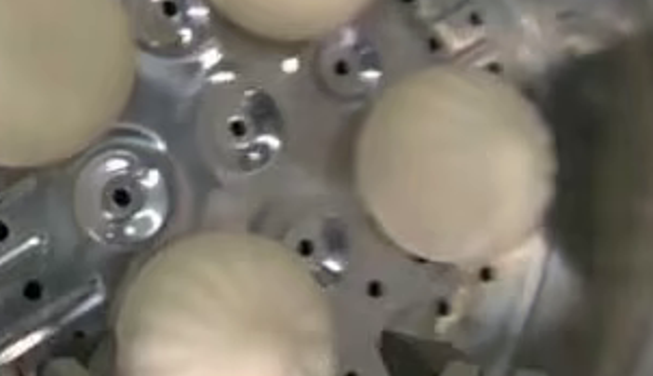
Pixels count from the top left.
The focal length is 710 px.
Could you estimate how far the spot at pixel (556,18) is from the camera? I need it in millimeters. Approximately 290 millimeters.
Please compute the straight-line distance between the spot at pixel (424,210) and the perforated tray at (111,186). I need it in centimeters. They're about 11.1 centimeters apart.
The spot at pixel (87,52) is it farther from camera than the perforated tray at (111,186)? Nope.
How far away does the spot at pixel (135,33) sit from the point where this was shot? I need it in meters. Somewhere near 0.252 meters.
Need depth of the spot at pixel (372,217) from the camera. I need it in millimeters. Close to 279 millimeters.
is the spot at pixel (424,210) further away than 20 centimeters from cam Yep.
